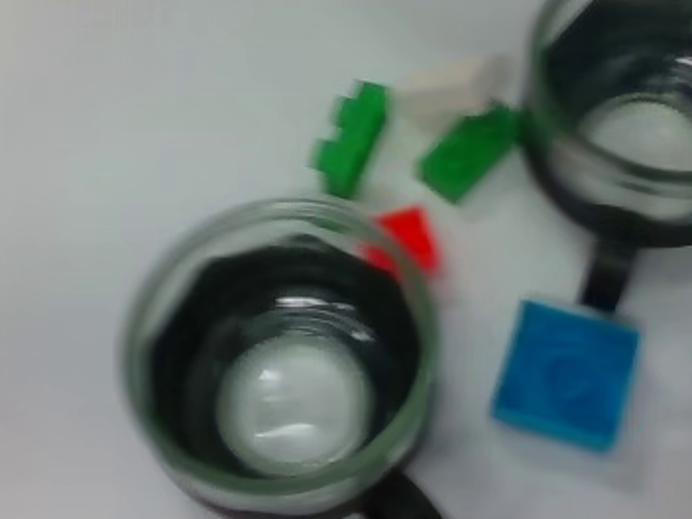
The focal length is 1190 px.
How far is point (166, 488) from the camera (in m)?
0.317
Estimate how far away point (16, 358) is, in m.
0.339
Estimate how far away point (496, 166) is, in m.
0.355
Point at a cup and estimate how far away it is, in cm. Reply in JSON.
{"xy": [282, 352], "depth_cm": 33.1}
